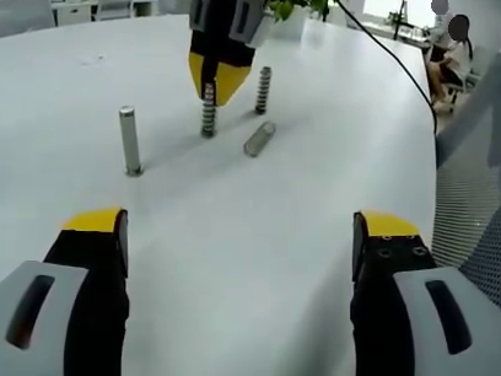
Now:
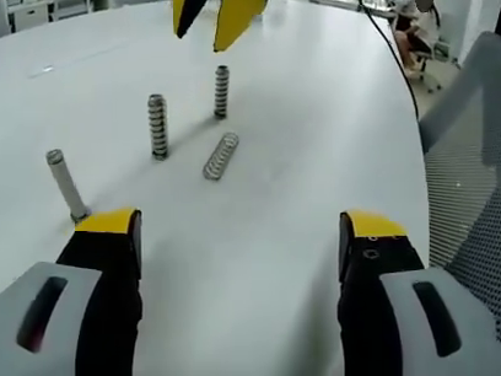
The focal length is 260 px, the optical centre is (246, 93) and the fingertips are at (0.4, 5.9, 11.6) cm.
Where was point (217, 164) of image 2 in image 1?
[256, 145]
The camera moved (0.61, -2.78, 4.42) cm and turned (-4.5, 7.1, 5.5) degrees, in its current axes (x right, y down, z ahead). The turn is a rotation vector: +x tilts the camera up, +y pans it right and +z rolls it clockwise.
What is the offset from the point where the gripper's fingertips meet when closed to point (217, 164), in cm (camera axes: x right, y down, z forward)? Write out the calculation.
Match in image 1: (256, 145)
Lens distortion: small
With the camera's turn undone = (256, 145) rotated by (4.5, -7.1, -5.5) degrees = (228, 124)
Shift in y = 124 - 164 = -40 px
Pixels from centre = 124 - 93 = 31 px
Depth = (focal length * move down - pixels from centre * move ahead) / shift = (260 * (-2.78) - 31 * 4.42) / (-40) = (-722.8 - 137.02) / (-40) = -859.82 / (-40) = 21.5 cm
Right of the camera = (x - centre x) * depth / focal length = (217 - 246) * 21.5 / 260 = -2.4 cm
Down from the camera = (y - centre y) * depth / focal length = (164 - 93) * 21.5 / 260 = 5.9 cm
Offset = (right, down, depth) - fingertips = (-2.4, 5.9, 21.5) - (0.4, 5.9, 11.6) = (-2.8, 0.0, 9.9) cm
Between the fingers? no
